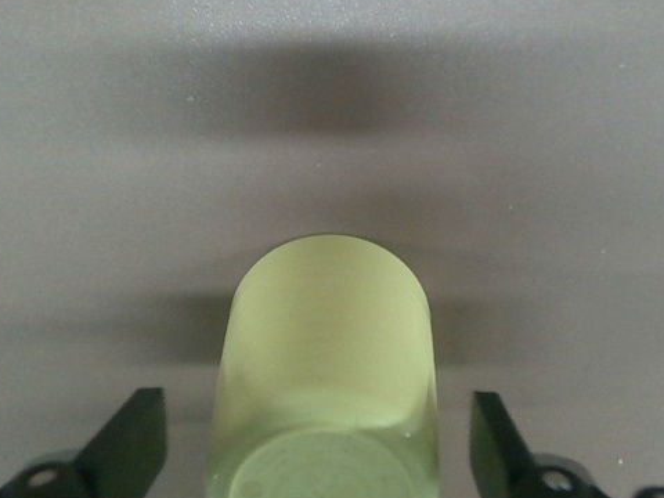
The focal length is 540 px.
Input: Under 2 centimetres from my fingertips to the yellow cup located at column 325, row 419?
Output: no
